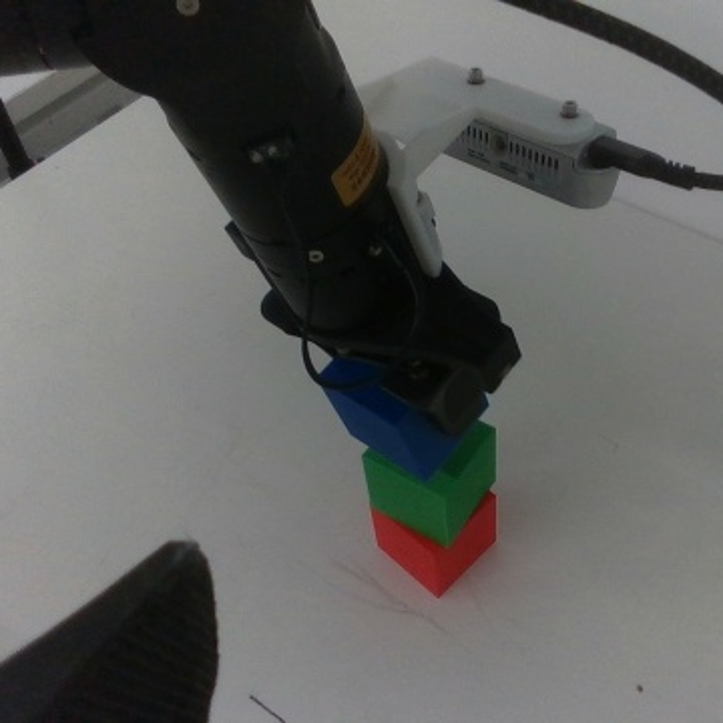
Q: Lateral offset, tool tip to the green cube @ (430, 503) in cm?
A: 1.1 cm to the left
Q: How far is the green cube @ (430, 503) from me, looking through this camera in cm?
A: 45.5 cm
